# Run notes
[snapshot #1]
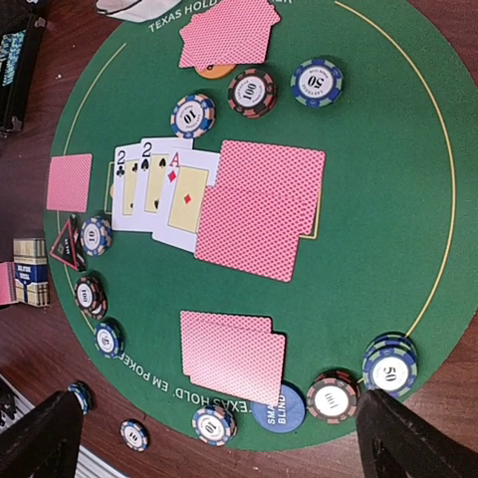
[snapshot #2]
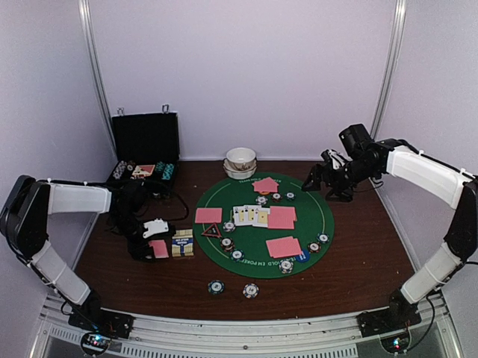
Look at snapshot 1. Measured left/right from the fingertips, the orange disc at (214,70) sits 0.2 cm left.
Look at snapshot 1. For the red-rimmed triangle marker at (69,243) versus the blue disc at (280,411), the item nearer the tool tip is the blue disc.
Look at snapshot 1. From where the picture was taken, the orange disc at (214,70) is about 27.7 cm away.
